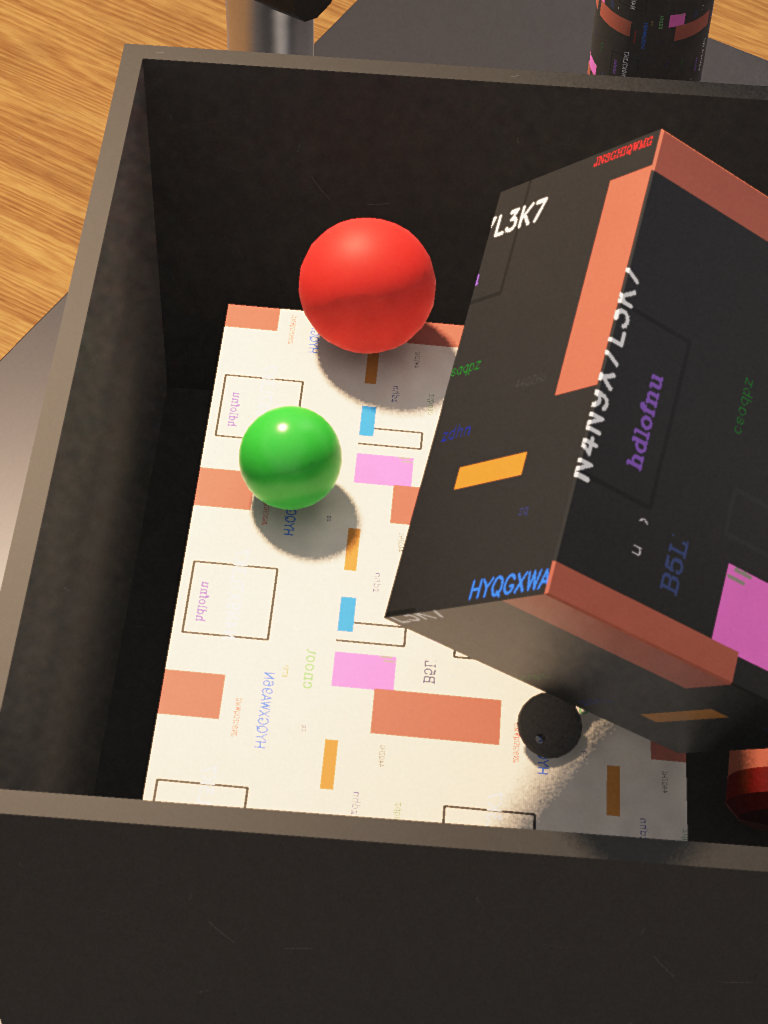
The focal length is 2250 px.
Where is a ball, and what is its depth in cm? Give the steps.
Pixel: (290, 457)
Edge pixels: (290, 406), (290, 509)
Size in the image = 509 - 406 = 103 px
Actual size ≈ 4.2 cm
Depth = focal length · actual size / size in the image = 2250 · 4.2 / 103 = 91.7 cm
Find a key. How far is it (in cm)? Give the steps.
Pixel: (549, 725)
Edge pixels: (519, 712), (578, 741)
Size in the image = √((578 - 519)² + (741 - 712)²) = 66 px
Actual size ≈ 2.6 cm
Depth = focal length · actual size / size in the image = 2250 · 2.6 / 66 = 88.6 cm
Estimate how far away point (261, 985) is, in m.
0.83
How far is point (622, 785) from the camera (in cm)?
85.4
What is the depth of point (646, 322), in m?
0.76
